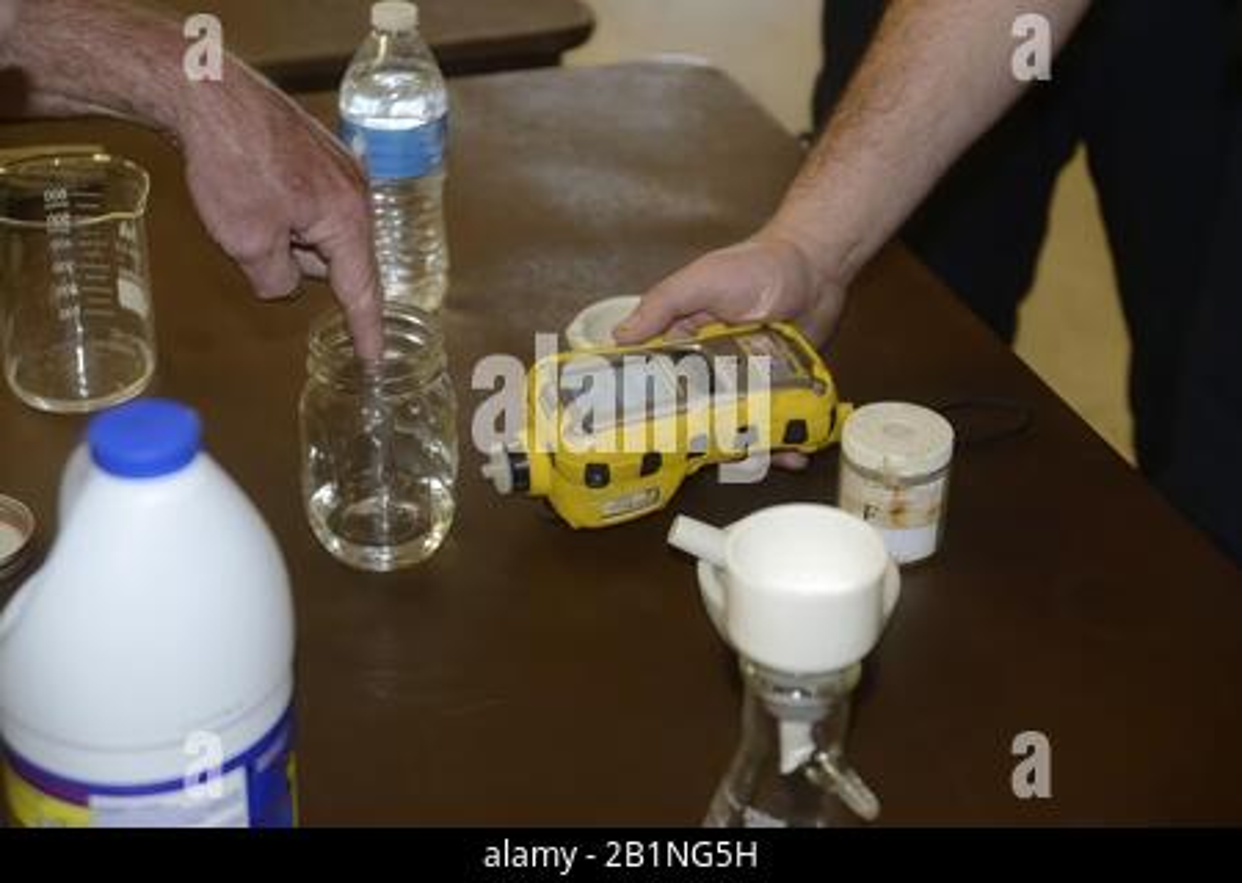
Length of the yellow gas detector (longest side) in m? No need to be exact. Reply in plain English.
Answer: I'd put the yellow gas detector at 0.2 m.
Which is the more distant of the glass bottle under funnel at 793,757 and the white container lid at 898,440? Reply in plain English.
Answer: The white container lid is more distant.
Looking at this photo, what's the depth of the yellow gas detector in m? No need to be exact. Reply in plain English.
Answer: Close to 1.4 m.
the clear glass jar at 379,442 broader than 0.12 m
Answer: nope
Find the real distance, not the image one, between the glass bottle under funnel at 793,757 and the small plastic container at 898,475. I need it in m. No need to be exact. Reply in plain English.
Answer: It's about 0.2 m.
